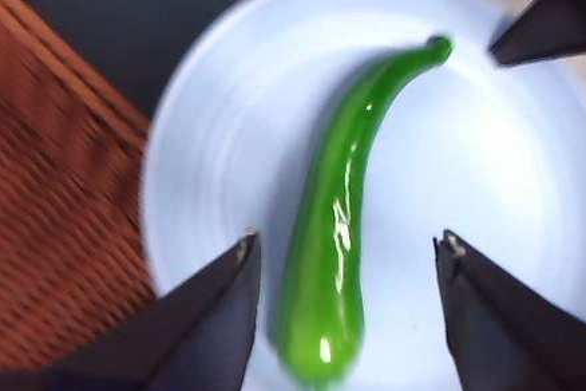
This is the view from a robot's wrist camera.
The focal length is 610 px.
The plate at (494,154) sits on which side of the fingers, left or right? right
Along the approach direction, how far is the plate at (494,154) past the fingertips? 21.0 centimetres
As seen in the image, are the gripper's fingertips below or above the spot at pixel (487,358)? above
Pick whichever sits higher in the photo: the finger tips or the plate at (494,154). the plate at (494,154)
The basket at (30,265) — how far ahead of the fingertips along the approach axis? 14.3 centimetres
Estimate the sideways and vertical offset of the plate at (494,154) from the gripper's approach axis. 8.3 centimetres right, 6.5 centimetres down
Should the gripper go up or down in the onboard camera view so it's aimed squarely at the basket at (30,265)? down
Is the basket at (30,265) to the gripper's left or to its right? left
